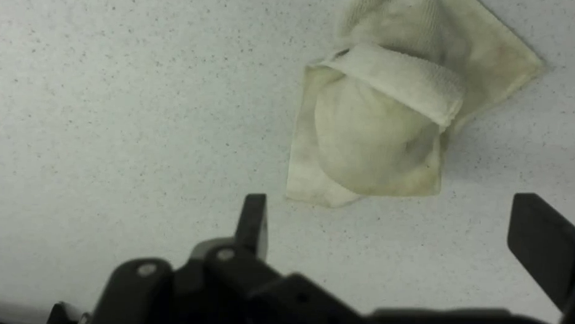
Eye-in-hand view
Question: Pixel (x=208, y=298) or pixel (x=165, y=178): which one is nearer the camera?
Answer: Pixel (x=208, y=298)

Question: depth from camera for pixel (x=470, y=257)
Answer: 45.3 cm

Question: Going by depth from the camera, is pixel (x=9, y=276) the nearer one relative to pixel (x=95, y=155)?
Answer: No

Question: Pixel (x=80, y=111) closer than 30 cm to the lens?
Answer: No

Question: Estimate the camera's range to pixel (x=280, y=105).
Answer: 36.8 cm

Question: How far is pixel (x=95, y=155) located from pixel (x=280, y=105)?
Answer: 18.3 cm

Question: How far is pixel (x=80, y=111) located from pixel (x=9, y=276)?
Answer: 27.9 cm

